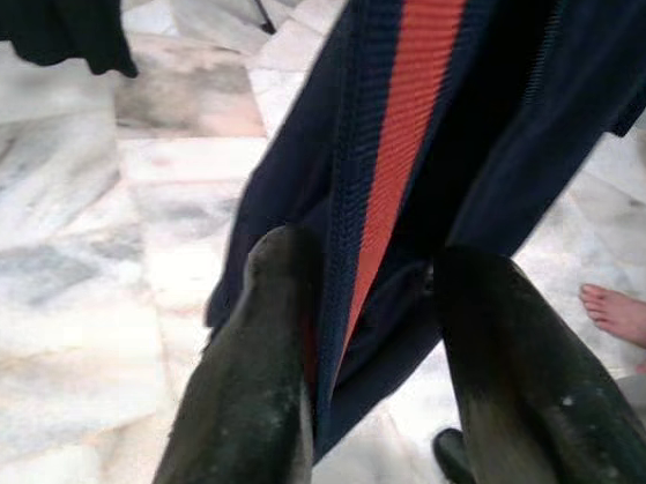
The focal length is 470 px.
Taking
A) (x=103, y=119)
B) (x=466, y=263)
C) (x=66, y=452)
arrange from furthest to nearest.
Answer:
(x=103, y=119) → (x=66, y=452) → (x=466, y=263)

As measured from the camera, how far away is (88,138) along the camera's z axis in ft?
3.216

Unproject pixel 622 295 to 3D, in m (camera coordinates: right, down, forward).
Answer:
(0.591, 0.105, 0.892)

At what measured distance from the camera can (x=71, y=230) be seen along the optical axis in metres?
0.874

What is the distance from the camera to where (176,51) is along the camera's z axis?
1.139 m

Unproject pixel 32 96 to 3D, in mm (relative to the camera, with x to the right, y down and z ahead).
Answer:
(-620, -312, 1020)

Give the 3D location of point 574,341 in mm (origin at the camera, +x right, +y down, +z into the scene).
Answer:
(36, 14, 64)

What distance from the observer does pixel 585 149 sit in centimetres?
10.0

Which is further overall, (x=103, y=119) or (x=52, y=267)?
(x=103, y=119)

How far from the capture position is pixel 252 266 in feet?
0.267

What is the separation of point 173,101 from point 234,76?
15.7cm

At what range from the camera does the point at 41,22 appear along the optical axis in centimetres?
88.4

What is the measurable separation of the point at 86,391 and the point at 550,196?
31.45 inches

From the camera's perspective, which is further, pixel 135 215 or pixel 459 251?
pixel 135 215

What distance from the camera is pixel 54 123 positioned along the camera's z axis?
3.250 feet

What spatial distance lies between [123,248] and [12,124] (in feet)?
1.280

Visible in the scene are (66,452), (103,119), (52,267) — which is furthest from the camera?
(103,119)

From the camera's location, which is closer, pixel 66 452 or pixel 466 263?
pixel 466 263

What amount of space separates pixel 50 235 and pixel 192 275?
0.883 feet

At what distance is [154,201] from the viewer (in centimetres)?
92.0

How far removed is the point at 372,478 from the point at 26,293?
643 mm

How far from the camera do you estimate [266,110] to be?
1073 mm

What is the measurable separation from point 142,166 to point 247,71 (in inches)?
14.31
